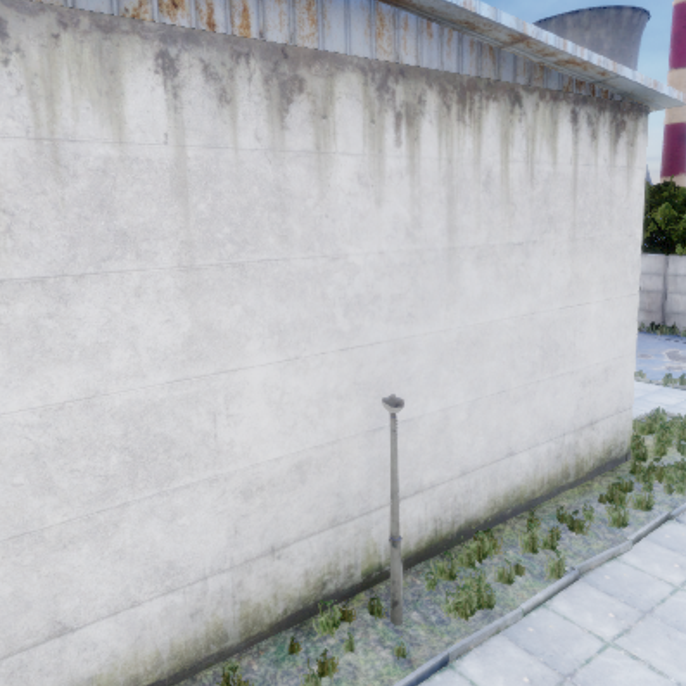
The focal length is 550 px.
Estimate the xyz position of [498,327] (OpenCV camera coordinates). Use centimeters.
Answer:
(273, -31, 1016)

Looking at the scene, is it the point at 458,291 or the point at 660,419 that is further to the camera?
the point at 660,419

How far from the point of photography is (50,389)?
18.6 feet

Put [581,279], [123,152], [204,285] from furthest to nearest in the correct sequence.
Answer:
[581,279] → [204,285] → [123,152]

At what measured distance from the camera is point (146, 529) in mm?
6587

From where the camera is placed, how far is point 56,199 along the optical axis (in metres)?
5.41

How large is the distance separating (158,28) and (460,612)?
340 inches

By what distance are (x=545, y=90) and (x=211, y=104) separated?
6586 mm

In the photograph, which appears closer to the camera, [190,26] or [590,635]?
[190,26]

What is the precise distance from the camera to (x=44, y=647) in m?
6.05

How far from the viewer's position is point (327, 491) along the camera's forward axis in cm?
825

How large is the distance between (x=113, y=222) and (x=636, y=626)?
8.79m

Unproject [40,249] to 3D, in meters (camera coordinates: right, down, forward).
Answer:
(-3.12, -0.97, 5.40)

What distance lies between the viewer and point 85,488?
6.06m

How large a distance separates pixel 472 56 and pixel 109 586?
9155mm

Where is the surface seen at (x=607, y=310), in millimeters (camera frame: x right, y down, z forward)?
(5587, -743, 12346)

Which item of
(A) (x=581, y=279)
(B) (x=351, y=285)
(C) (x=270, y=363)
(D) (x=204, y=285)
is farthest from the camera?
(A) (x=581, y=279)

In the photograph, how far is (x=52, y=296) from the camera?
554 centimetres

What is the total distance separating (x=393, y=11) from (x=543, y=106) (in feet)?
12.3

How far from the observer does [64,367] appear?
5.72 metres

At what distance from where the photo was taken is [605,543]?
10406 millimetres

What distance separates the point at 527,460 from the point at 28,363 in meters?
9.20

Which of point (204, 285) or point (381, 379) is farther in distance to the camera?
point (381, 379)
